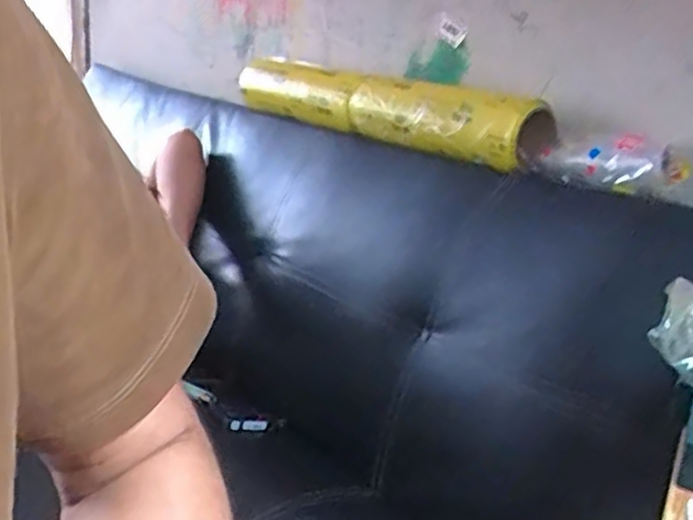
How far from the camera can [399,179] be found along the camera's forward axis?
1093mm

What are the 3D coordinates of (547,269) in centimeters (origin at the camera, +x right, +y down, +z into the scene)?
(23.3, 1.1, 86.5)

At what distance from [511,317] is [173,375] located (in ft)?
2.058

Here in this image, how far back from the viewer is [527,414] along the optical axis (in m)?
0.858

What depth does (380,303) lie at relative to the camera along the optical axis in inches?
40.82

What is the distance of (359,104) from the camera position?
1.185 metres

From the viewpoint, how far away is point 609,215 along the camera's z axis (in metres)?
0.850

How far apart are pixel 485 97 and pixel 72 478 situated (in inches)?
29.93

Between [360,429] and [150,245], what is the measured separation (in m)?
0.779

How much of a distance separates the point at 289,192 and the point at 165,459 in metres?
0.956

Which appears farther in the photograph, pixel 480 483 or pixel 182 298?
pixel 480 483

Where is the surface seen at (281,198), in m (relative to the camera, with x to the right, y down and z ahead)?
(-0.112, -0.106, 1.266)

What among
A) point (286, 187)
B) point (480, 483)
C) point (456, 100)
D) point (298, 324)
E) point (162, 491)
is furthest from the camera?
point (286, 187)

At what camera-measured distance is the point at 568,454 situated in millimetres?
821

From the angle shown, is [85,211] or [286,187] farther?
[286,187]

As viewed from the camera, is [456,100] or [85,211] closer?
[85,211]

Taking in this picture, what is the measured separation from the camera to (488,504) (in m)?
0.895

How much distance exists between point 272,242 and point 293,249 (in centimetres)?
5.8

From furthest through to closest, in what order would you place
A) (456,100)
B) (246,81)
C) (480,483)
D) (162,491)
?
(246,81)
(456,100)
(480,483)
(162,491)

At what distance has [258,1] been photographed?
154.6cm

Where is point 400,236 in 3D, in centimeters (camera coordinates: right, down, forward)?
(7.7, -3.4, 104.7)

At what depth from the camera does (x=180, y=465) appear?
1.080 feet

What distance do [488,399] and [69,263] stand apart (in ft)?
2.351
